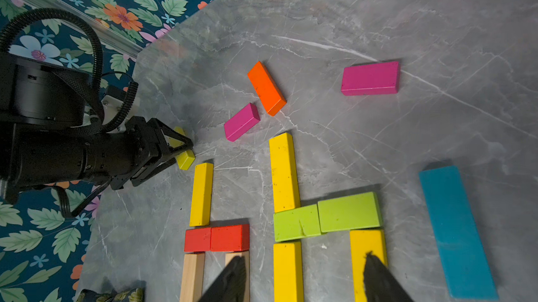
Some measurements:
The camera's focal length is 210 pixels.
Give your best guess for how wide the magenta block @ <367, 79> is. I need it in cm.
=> 3.2
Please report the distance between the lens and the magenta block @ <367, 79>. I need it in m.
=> 0.232
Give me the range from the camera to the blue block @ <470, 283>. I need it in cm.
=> 15.3
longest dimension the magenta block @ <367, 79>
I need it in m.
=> 0.059
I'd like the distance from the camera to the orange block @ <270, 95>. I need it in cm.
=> 30.6
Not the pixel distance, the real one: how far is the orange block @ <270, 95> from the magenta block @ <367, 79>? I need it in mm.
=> 136
